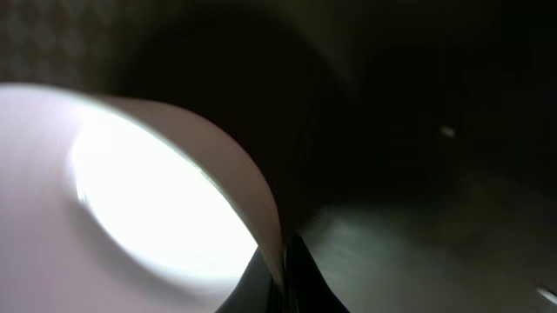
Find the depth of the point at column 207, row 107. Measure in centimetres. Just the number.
11.4
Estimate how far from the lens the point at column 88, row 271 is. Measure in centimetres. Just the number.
11.8
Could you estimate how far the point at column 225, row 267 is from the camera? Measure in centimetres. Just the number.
12.0
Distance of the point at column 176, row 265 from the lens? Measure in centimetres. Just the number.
12.5
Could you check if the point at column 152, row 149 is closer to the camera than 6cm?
nope
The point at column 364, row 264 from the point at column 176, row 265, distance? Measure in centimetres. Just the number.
8.1
